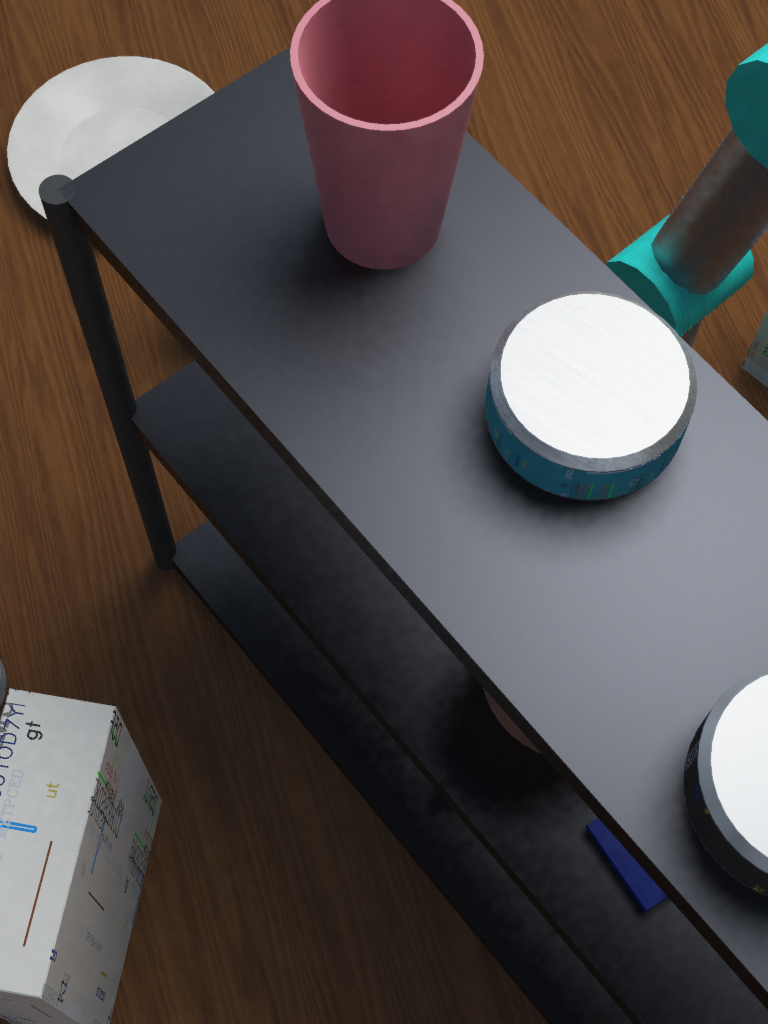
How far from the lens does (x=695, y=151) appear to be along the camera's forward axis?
124.3cm

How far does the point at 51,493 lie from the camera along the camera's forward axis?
3.620 feet

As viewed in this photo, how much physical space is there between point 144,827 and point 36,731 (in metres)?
0.17

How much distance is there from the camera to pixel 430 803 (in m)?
0.99

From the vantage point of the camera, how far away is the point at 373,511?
0.62m

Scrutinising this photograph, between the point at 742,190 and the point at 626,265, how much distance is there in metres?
0.13

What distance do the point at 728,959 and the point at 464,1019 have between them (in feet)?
1.41

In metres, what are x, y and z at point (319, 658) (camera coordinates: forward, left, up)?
(1.035, 0.044, -0.101)

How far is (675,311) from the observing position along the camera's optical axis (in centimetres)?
95.6

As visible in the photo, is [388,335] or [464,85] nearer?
[464,85]

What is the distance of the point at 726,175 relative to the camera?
0.84 meters

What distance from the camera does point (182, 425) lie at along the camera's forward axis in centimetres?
87.4

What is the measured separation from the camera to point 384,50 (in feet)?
2.06

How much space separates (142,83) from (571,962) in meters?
0.78

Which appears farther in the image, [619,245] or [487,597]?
[619,245]

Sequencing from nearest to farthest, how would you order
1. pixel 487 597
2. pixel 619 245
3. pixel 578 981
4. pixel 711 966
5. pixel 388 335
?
pixel 487 597 < pixel 388 335 < pixel 711 966 < pixel 578 981 < pixel 619 245

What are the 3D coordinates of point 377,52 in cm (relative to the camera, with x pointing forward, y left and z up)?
(62.9, 0.3, 19.2)
